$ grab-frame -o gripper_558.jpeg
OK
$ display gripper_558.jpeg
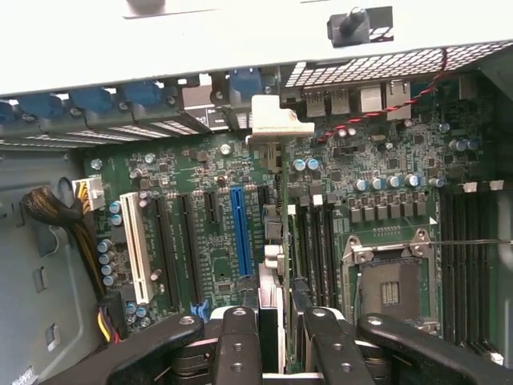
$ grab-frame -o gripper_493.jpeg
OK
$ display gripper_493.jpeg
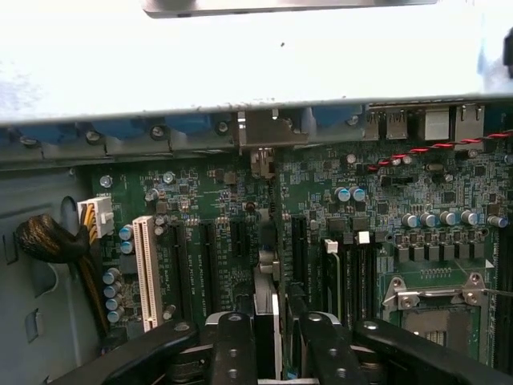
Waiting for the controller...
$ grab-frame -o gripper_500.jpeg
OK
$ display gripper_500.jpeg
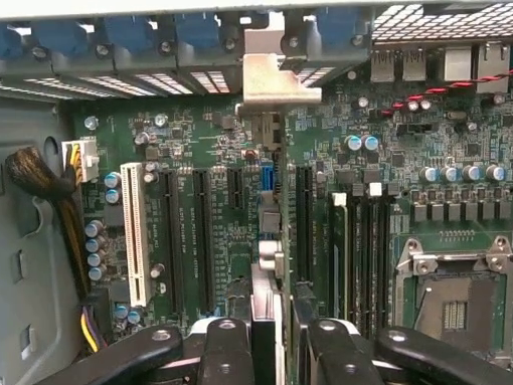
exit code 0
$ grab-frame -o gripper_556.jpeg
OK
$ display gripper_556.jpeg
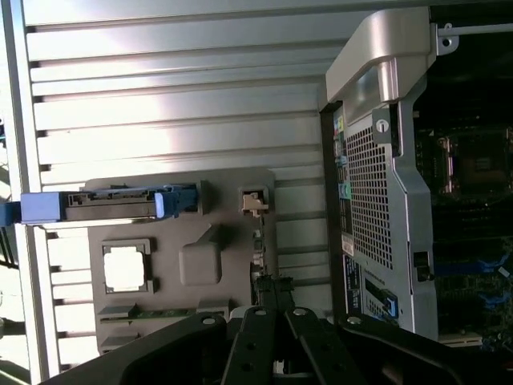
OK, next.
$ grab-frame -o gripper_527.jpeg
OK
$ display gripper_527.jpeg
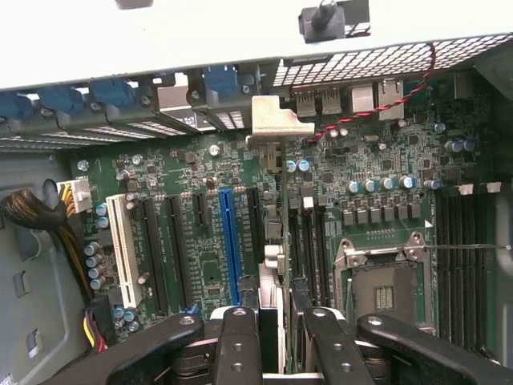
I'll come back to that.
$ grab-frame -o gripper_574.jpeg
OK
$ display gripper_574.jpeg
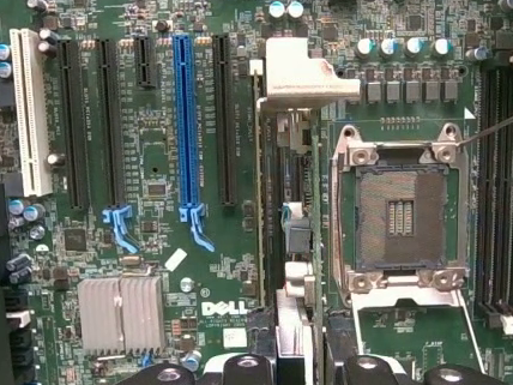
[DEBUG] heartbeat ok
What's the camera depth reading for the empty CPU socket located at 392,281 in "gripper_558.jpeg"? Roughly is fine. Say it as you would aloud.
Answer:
Ten inches
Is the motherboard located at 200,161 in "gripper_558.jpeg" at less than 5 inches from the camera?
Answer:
No
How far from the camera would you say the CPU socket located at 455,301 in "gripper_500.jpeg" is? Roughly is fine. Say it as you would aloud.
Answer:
Ten inches
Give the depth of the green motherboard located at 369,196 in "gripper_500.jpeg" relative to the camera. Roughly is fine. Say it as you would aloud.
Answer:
Nine inches
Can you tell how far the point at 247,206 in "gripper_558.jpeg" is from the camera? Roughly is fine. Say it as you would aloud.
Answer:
Ten inches
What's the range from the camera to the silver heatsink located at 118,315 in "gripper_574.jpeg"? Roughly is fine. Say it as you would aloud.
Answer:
Ten inches
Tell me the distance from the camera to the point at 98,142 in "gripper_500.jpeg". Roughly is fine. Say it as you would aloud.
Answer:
Nine inches
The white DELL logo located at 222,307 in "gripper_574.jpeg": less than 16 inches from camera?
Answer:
Yes
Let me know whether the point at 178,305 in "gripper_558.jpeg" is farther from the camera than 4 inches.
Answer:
Yes
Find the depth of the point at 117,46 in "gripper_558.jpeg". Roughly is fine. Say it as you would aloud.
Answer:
Four inches
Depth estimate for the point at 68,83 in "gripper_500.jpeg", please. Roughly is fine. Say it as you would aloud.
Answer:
Six inches
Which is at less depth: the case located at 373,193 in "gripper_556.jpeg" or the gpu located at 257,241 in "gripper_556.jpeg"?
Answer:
The case
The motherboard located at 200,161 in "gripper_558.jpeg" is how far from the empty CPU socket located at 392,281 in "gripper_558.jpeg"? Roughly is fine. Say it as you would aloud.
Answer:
Seven inches
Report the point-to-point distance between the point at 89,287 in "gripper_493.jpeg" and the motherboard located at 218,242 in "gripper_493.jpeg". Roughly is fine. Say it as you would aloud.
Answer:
Three inches
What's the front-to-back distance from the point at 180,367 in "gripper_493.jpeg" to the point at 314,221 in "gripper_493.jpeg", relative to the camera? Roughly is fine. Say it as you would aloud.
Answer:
Five inches
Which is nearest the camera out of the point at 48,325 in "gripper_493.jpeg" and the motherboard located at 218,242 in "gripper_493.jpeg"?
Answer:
The point at 48,325 in "gripper_493.jpeg"
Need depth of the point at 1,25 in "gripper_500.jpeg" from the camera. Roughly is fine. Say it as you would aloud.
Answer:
Four inches
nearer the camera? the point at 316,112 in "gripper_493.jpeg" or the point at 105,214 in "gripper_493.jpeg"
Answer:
The point at 316,112 in "gripper_493.jpeg"
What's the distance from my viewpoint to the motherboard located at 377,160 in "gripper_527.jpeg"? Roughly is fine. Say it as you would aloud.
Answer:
Nine inches
